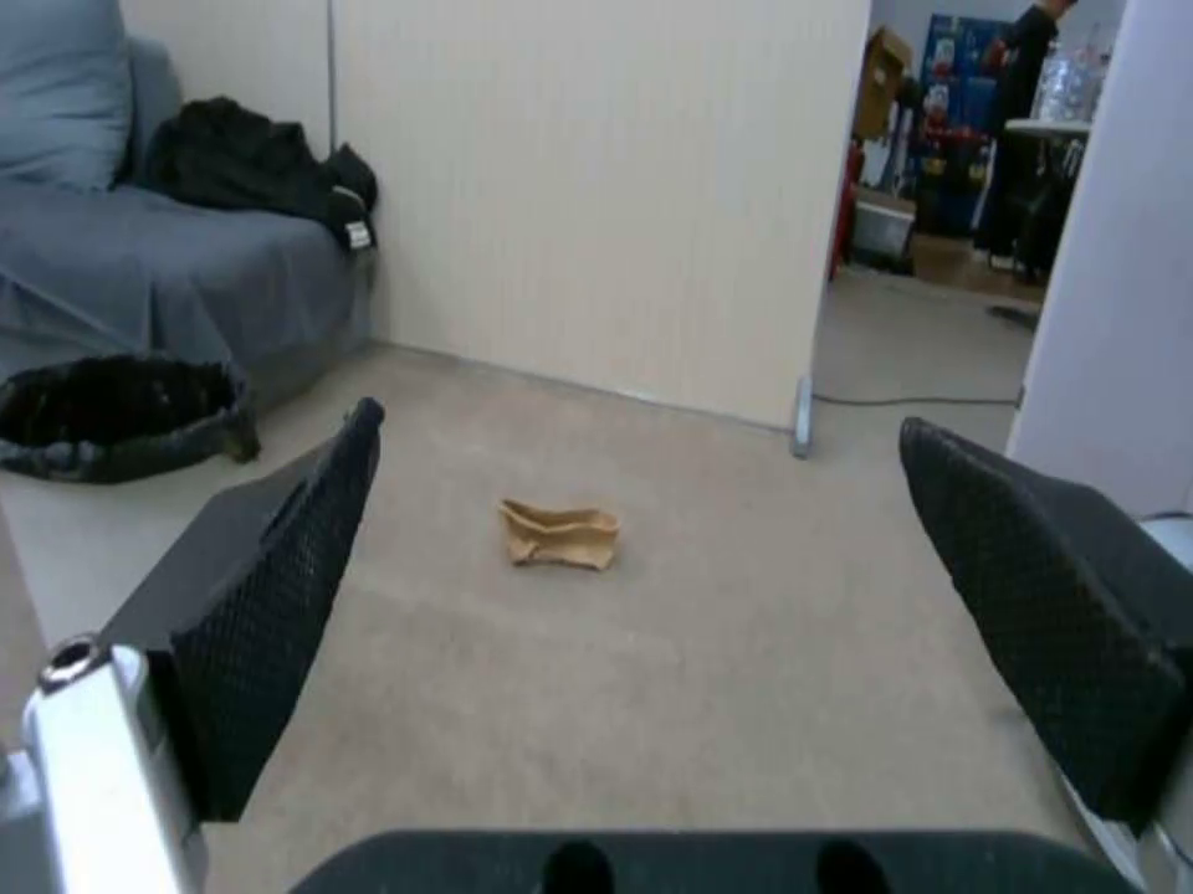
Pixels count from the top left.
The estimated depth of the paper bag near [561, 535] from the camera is 0.984 m.
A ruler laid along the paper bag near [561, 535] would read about 0.185 m.
